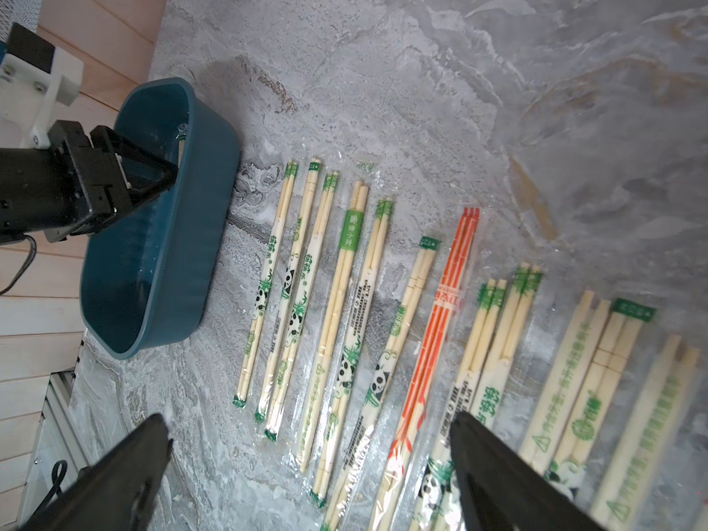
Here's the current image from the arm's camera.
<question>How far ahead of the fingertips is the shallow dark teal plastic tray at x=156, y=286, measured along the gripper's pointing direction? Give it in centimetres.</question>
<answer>about 14.7 cm</answer>
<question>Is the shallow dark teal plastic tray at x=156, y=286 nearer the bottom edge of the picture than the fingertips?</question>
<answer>no</answer>
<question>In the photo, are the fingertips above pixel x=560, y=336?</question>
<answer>no</answer>
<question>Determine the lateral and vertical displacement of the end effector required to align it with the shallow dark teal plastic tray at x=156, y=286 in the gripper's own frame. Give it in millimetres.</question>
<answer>132 mm left, 38 mm down</answer>
